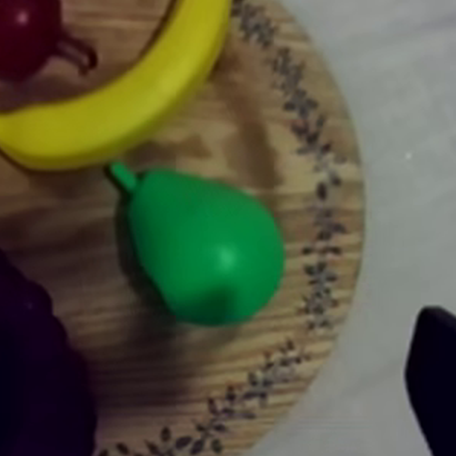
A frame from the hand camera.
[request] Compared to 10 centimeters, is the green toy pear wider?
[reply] No
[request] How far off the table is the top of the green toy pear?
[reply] 6.0 centimeters
